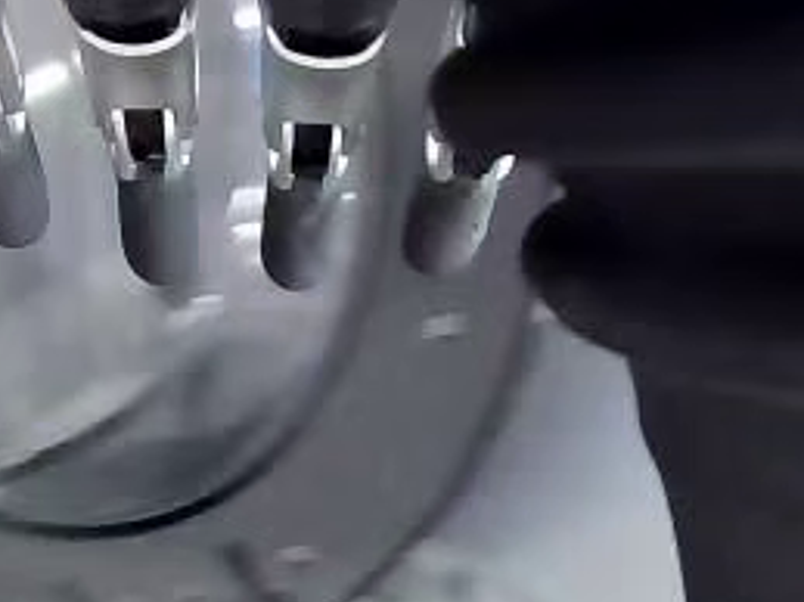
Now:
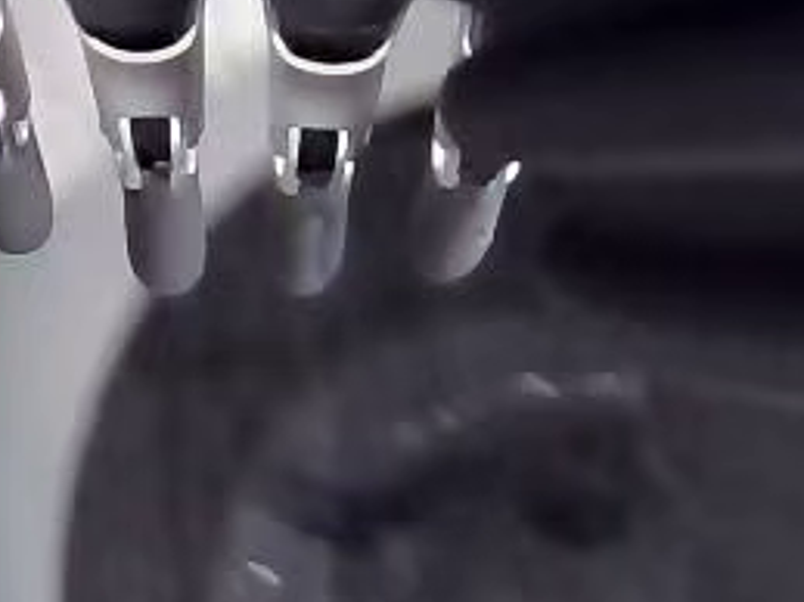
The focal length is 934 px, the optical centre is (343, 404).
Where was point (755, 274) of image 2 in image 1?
on the gripper
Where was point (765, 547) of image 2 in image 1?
on the gripper
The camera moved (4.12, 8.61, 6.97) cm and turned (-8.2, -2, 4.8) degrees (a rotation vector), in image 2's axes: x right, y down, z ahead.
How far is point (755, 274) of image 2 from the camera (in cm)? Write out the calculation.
Match in image 1: it moves with the camera, so can't triangulate
Depth ≈ 6.7 cm
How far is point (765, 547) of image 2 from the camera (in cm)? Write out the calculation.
Match in image 1: it moves with the camera, so can't triangulate
Depth ≈ 7.9 cm
